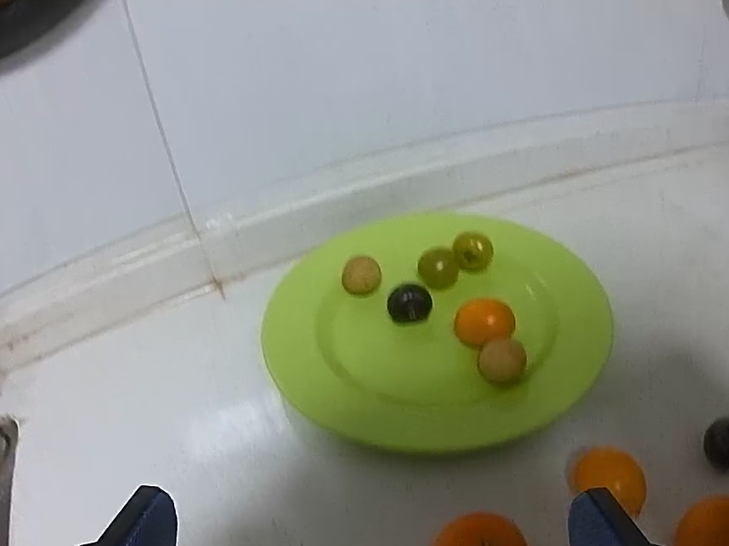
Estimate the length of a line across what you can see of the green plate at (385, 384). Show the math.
Physical size ≈ 21.3 cm
Opposite edges: (262, 333), (612, 333)
Size in pixels = 612 − 262 = 350 px
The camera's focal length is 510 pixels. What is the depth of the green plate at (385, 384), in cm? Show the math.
Depth = focal length × physical size ÷ size in pixels = 510 × 21.3 ÷ 350 = 31.0 cm
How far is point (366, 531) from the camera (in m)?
0.231
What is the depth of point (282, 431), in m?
0.281
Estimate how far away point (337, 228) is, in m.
0.403
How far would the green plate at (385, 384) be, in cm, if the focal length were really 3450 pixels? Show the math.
Depth = focal length × physical size ÷ size in pixels = 3450 × 21.3 ÷ 350 = 210.0 cm
